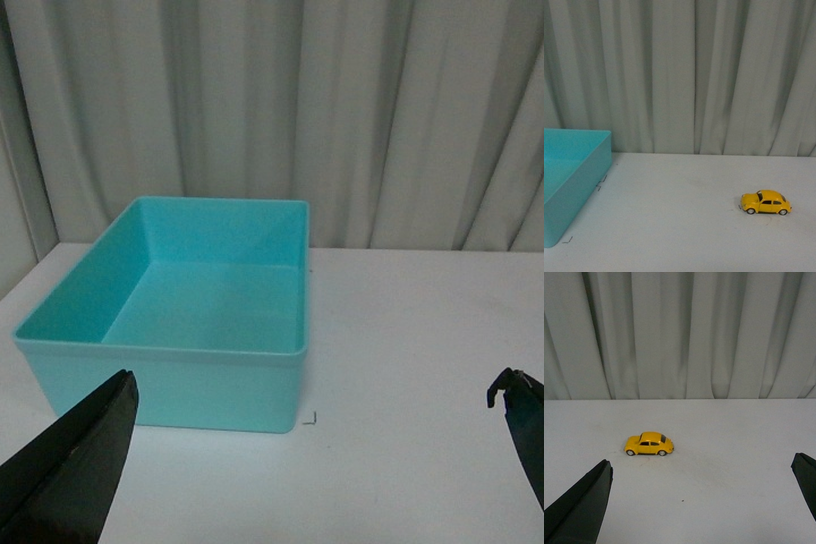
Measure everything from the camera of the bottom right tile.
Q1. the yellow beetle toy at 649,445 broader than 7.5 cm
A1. no

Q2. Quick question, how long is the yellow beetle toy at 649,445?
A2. 9.8 cm

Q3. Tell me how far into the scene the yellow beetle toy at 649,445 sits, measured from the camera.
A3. 45.8 cm

